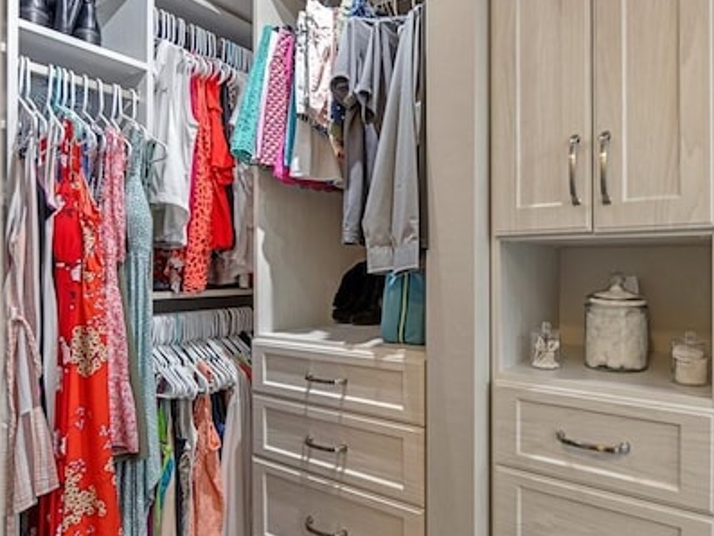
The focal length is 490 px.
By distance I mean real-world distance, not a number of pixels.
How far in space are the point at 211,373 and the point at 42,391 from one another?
445 millimetres

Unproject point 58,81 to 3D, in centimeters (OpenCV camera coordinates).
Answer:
(-83, -53, 155)

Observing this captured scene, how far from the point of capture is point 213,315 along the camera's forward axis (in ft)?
6.09

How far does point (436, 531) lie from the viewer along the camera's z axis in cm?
116

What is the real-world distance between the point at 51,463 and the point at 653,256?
5.21ft

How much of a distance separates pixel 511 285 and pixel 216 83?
1246mm

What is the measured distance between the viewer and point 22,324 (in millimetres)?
1291

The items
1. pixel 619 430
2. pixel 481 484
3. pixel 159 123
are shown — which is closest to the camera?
pixel 619 430

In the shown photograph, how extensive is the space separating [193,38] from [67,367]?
1195mm

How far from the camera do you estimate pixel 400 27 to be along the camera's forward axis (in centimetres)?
134

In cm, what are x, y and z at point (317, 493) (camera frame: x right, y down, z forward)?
(-10, 65, 146)

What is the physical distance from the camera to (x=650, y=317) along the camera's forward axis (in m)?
1.23

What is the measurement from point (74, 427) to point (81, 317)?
0.87 ft

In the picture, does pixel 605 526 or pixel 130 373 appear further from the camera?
pixel 130 373

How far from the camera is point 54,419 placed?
53.1 inches

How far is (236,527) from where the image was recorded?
5.61 feet

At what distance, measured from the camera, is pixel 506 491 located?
1074 millimetres

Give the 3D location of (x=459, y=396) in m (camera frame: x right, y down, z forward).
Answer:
(0.24, 0.30, 1.11)

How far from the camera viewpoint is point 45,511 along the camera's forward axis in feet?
4.53

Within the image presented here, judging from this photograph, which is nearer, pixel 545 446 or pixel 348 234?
pixel 545 446

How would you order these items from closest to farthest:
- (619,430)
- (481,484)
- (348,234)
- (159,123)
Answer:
(619,430), (481,484), (348,234), (159,123)

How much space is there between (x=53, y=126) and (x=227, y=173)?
50 centimetres

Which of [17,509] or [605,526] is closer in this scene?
[605,526]
